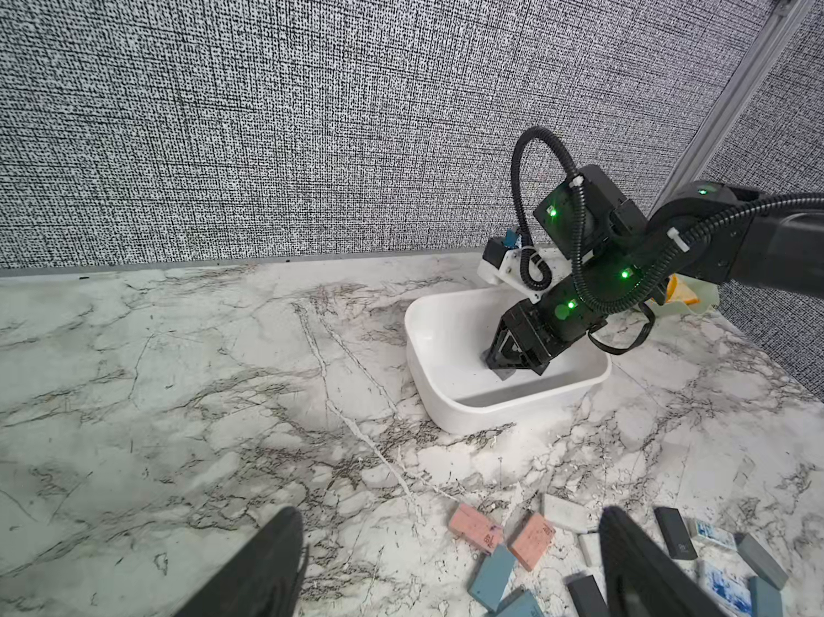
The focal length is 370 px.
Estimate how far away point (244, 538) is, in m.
0.294
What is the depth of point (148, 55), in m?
0.380
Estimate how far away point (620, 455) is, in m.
0.432
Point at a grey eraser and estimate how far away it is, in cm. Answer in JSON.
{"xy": [761, 561], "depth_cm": 37.4}
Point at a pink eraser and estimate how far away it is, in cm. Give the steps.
Location: (533, 540)
Opposite edges: (518, 561), (546, 521)
Size in pixels = sqrt((546 - 518)^2 + (561 - 521)^2) = 49 px
Real size: about 4.3 cm
Depth = focal length * real size / size in pixels = 370 * 4.3 / 49 = 32.5 cm
